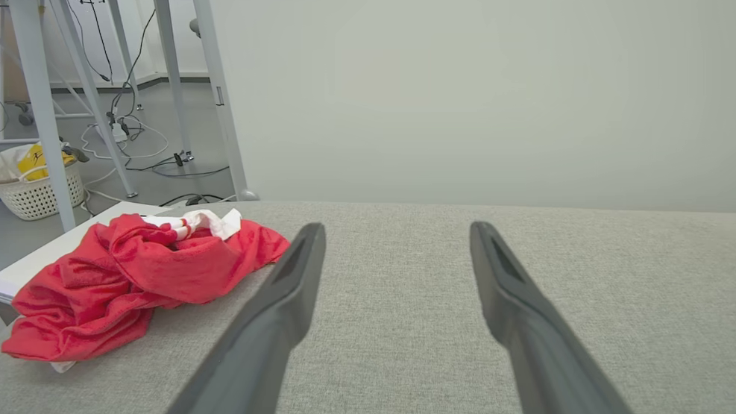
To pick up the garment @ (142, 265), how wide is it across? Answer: 7.2 centimeters.
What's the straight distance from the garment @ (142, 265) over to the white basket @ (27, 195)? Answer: 126.2 centimeters.
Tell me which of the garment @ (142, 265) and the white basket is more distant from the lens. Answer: The white basket.
